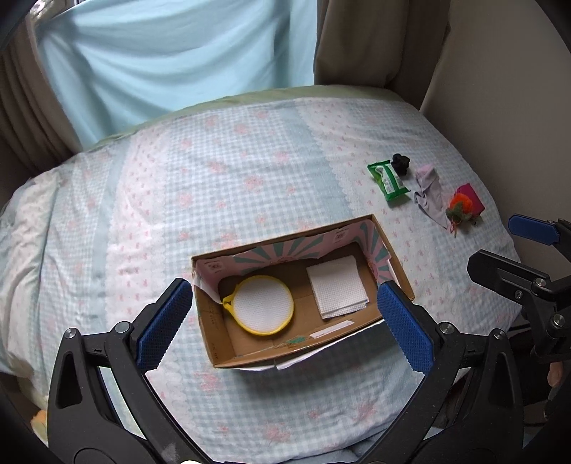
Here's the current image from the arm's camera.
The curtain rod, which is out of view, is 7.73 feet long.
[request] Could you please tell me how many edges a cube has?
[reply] Twelve edges.
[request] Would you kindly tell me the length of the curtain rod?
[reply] The curtain rod is 7.73 feet long.
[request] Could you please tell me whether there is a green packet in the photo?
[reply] Yes, there is.
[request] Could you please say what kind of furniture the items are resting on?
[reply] A bed with a patterned cover.
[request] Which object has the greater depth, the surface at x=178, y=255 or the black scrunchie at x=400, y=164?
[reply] black scrunchie at x=400, y=164
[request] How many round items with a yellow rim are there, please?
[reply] Just one.
